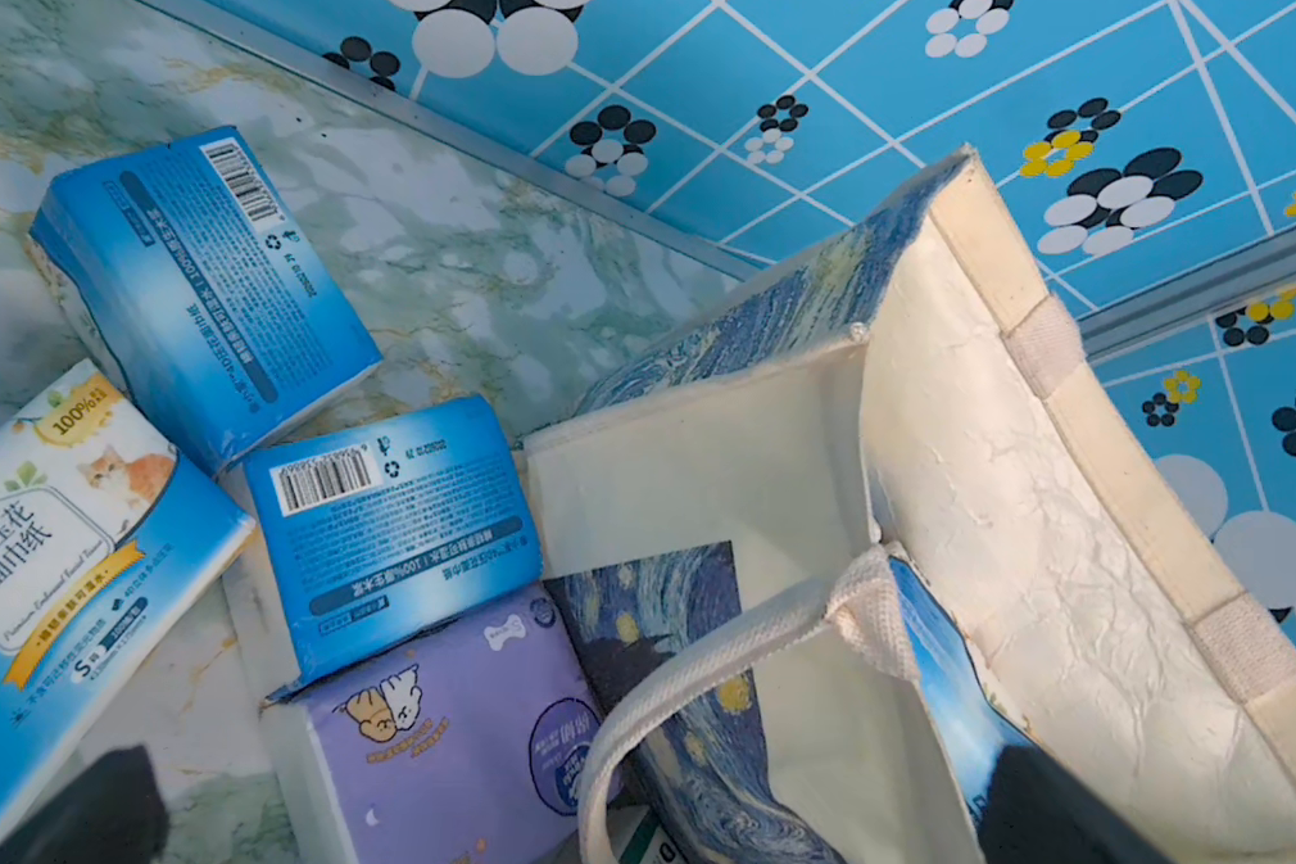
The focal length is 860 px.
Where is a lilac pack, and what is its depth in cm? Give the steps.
Position in the image: (425, 751)
Opposite edges: (302, 850), (597, 711)
Span in the image = √((597 − 302)² + (850 − 711)²) = 326 px
Actual span ≈ 14.3 cm
Depth = focal length × actual span / span in the image = 860 × 14.3 / 326 = 37.7 cm
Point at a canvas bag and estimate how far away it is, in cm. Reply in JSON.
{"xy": [912, 420], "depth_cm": 43.1}
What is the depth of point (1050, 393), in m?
0.414
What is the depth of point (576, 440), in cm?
41.3
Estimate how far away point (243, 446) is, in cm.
36.2
